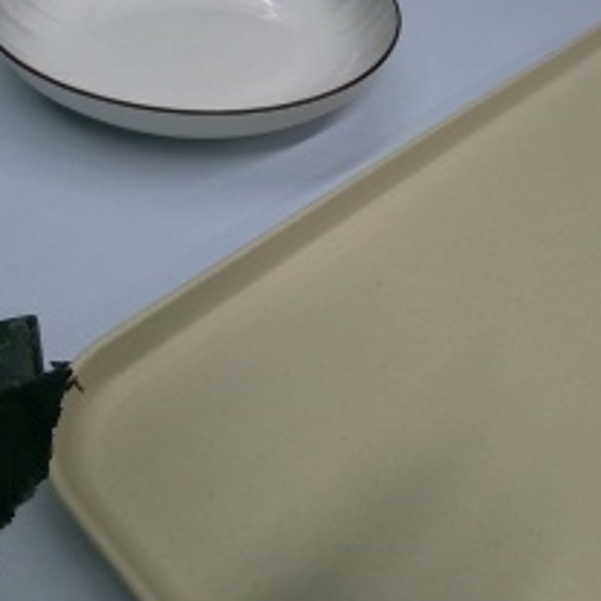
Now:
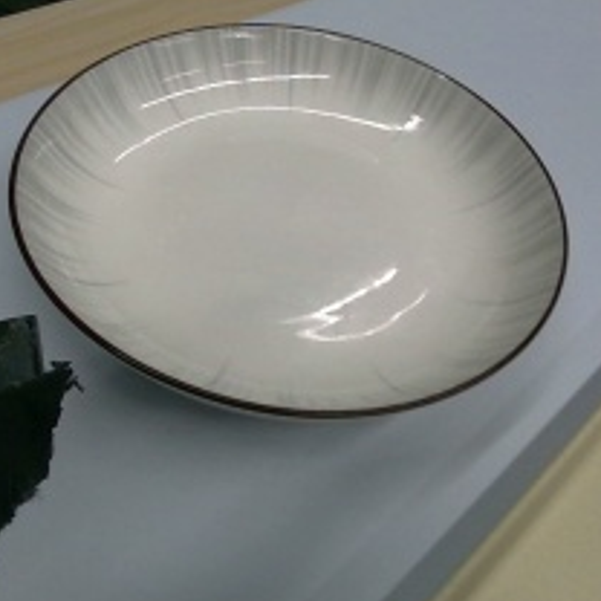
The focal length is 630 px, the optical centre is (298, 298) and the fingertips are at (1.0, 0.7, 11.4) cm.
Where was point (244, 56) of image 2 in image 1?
out of view
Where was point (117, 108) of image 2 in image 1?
out of view
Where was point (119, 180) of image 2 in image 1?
[63, 18]
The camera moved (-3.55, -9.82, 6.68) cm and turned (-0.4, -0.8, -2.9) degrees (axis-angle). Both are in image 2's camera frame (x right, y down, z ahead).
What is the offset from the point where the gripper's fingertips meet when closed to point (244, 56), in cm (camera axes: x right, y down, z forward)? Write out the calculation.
Same point in image 1: out of view, so can't triangulate
Depth by eye ~ 25.8 cm
Right of the camera = (x - centre x) * depth / focal length = (244 - 298) * 25.8 / 630 = -2.2 cm
Down from the camera = (y - centre y) * depth / focal length = (56 - 298) * 25.8 / 630 = -9.9 cm
Offset = (right, down, depth) - fingertips = (-2.2, -9.9, 25.8) - (1.0, 0.7, 11.4) = (-3.2, -10.6, 14.4) cm
Between the fingers? no
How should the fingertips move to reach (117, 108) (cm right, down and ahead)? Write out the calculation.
Same point in image 1: out of view, so can't triangulate
Depth by eye ~ 23.6 cm
Right of the camera = (x - centre x) * depth / focal length = (117 - 298) * 23.6 / 630 = -6.8 cm
Down from the camera = (y - centre y) * depth / focal length = (108 - 298) * 23.6 / 630 = -7.1 cm
Offset = (right, down, depth) - fingertips = (-6.8, -7.1, 23.6) - (1.0, 0.7, 11.4) = (-7.8, -7.8, 12.2) cm
Between the fingers? no
